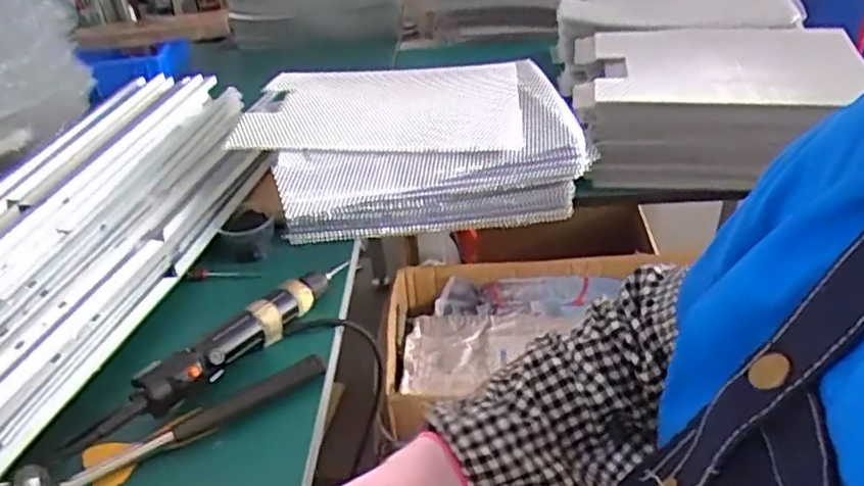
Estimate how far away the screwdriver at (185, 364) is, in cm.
60.1
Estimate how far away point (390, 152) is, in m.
0.747
